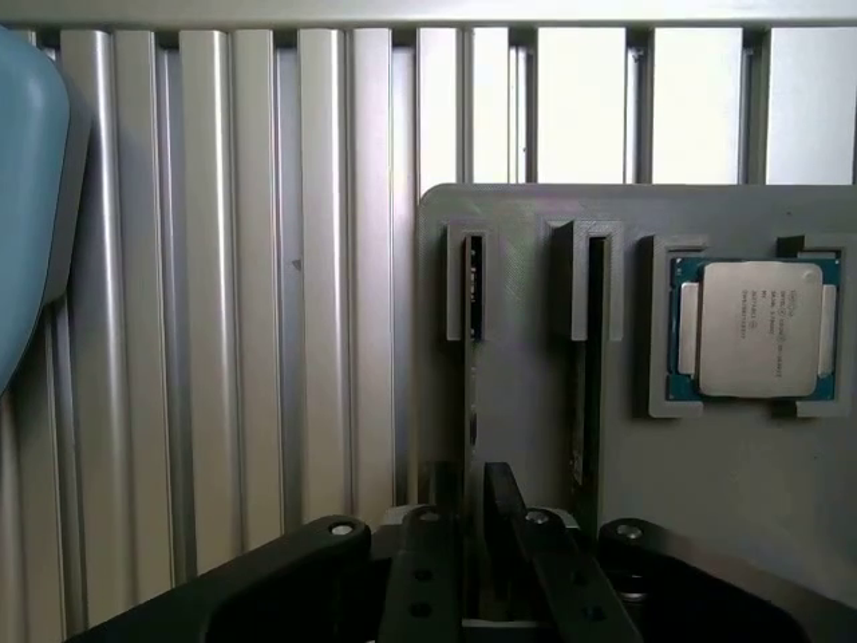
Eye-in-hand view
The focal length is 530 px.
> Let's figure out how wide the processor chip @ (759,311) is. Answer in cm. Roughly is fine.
4
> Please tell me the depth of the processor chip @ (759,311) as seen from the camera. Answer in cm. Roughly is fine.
16
